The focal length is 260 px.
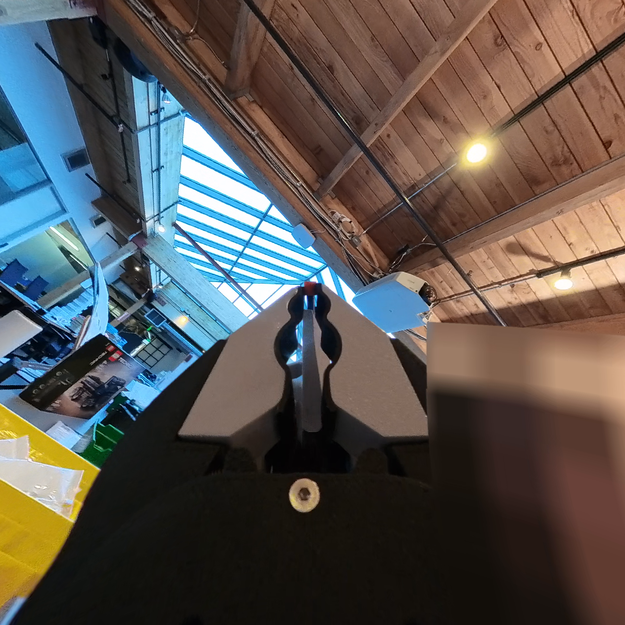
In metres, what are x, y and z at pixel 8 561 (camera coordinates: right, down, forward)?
(-0.346, 0.283, 0.299)

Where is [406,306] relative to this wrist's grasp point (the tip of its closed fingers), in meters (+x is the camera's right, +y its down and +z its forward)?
(0.819, -0.035, 2.124)

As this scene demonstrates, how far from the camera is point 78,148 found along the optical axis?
4.701 meters

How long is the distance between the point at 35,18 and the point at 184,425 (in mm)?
3710

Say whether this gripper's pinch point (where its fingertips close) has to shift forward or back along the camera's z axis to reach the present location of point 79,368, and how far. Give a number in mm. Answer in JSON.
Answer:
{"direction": "forward", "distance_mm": 718}

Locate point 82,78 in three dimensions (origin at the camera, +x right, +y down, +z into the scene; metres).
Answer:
(-3.348, -3.395, 3.812)

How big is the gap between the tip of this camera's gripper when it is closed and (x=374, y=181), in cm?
280.5

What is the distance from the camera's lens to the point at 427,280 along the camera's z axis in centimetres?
303.7

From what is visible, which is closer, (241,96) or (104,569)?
(104,569)

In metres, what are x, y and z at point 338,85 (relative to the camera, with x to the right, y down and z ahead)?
(0.218, -1.889, 2.182)

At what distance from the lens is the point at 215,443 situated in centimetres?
6.3

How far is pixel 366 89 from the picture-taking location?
209.7 centimetres

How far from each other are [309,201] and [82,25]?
12.093 ft

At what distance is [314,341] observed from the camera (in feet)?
0.460

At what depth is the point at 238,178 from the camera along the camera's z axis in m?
4.887

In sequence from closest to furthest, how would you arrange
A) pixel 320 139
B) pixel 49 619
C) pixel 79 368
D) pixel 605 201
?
pixel 49 619, pixel 79 368, pixel 605 201, pixel 320 139

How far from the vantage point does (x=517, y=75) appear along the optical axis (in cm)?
162.1

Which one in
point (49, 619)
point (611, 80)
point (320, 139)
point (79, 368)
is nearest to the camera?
point (49, 619)

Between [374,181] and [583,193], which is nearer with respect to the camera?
[583,193]

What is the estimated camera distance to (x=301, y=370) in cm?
16.4

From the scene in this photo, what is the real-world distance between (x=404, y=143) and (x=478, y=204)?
2.680 ft

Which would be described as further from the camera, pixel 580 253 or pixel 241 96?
pixel 241 96

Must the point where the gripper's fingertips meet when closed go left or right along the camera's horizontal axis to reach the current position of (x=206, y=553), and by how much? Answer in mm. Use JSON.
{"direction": "left", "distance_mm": 17}

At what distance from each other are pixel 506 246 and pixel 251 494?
2945 millimetres

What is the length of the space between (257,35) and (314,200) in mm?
1344

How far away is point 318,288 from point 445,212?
2756 millimetres

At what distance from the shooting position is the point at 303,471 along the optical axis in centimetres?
13.2
